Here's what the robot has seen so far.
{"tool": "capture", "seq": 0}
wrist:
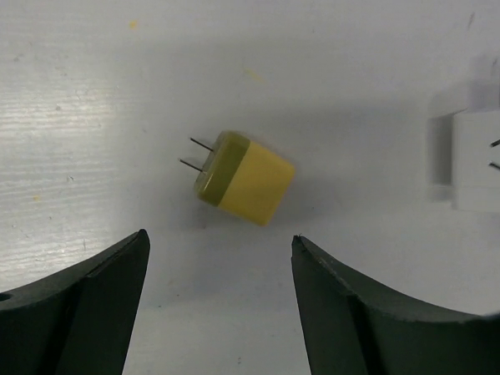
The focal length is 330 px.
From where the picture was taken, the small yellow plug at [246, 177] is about eighteen centimetres away.
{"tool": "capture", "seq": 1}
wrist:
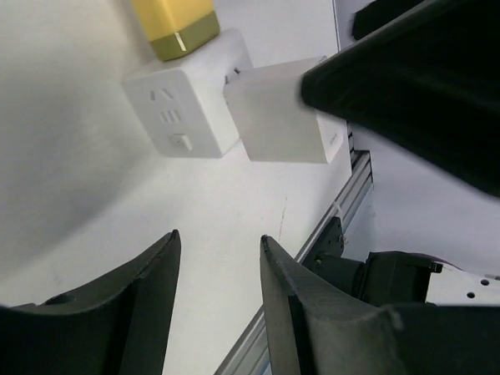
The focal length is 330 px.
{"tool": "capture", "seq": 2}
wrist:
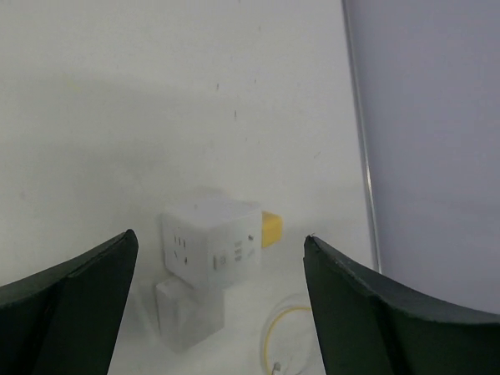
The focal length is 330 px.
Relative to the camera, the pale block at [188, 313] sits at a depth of twenty-seven centimetres.
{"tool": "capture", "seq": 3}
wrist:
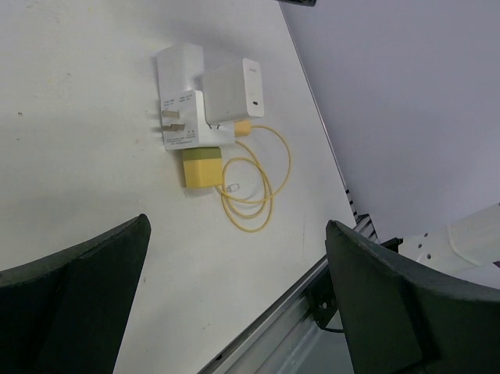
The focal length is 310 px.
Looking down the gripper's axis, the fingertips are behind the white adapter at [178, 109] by nineteen centimetres.
